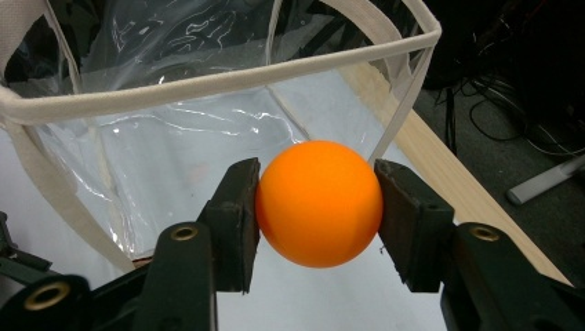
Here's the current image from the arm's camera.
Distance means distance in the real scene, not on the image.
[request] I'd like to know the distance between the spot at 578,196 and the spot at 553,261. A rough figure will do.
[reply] about 0.40 m
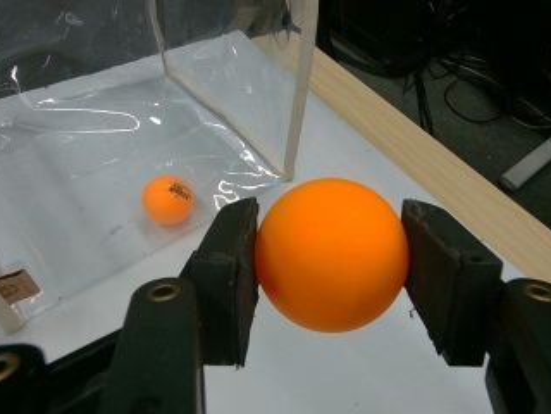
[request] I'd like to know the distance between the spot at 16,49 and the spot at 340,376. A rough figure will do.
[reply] about 0.38 m
